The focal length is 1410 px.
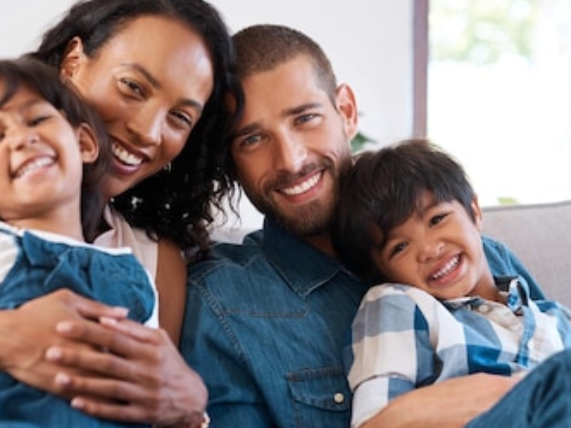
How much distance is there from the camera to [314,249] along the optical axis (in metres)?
1.90

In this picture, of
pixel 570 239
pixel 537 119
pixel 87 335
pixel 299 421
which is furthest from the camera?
pixel 537 119

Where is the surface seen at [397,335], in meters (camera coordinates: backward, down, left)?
(-1.70, 0.15, -0.14)

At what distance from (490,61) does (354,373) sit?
2.80m

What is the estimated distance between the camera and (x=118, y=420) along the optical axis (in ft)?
4.49

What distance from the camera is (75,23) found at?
1.83 metres

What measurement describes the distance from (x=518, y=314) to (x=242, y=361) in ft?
1.18

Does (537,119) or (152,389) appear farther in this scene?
(537,119)

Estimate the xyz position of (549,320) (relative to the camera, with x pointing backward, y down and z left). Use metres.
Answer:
(-1.80, 0.14, -0.34)

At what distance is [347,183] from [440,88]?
2.45 m

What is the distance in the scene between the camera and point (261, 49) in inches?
76.2

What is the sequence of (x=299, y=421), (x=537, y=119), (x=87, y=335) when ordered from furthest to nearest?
(x=537, y=119)
(x=299, y=421)
(x=87, y=335)

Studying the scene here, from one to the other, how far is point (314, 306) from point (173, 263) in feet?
0.63

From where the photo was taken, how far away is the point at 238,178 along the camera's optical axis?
1.96m

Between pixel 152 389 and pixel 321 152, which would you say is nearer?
pixel 152 389

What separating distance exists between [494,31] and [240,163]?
2.60 m

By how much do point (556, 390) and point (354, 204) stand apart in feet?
1.76

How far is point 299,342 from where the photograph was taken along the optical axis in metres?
1.77

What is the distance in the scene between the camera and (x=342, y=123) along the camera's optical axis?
1.99 m

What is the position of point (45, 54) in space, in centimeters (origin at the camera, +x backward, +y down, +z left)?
(-185, -21, 31)

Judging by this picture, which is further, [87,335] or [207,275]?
[207,275]

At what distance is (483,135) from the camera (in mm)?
4385

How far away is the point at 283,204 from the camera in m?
1.89
